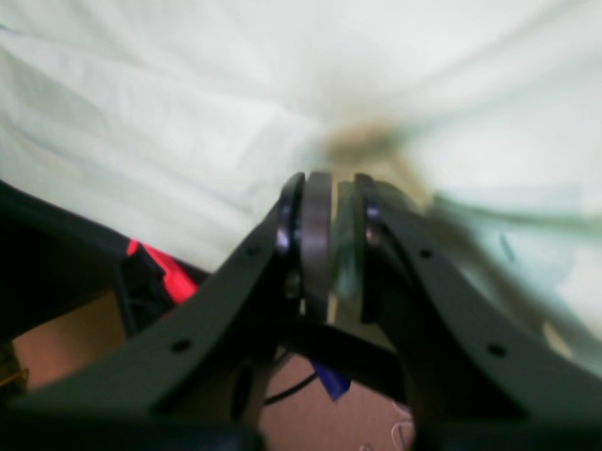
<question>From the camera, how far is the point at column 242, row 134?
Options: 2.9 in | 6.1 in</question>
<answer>6.1 in</answer>
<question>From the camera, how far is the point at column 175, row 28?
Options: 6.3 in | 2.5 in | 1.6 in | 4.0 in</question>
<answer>6.3 in</answer>
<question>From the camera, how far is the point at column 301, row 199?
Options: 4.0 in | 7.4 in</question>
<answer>4.0 in</answer>
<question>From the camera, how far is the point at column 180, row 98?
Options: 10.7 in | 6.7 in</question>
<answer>6.7 in</answer>
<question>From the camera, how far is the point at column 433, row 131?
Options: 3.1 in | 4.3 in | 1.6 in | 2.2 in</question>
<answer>4.3 in</answer>
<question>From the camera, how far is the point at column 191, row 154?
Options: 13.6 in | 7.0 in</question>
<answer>7.0 in</answer>
